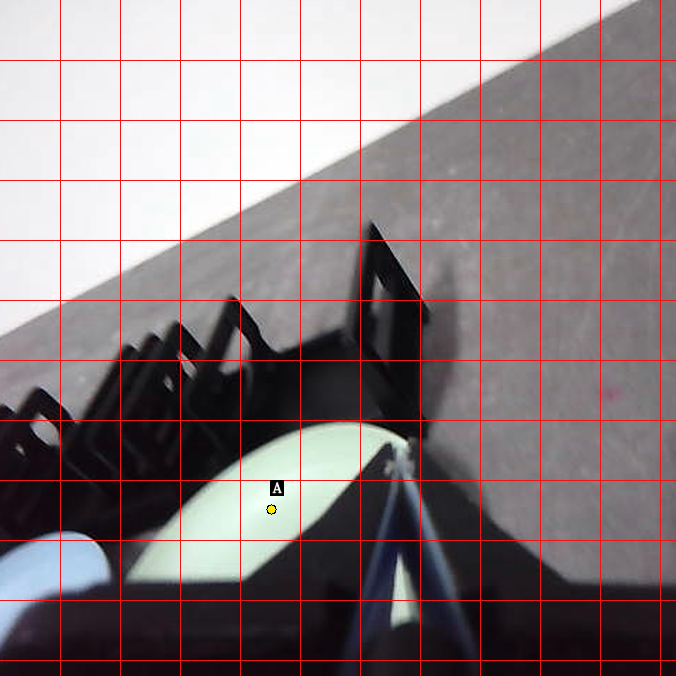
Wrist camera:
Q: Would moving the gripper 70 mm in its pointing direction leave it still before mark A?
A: yes
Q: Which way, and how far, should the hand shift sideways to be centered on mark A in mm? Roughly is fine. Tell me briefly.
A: Maybe 65 mm left.
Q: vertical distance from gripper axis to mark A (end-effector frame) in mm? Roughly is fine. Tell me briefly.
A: A correction of 123 mm down.
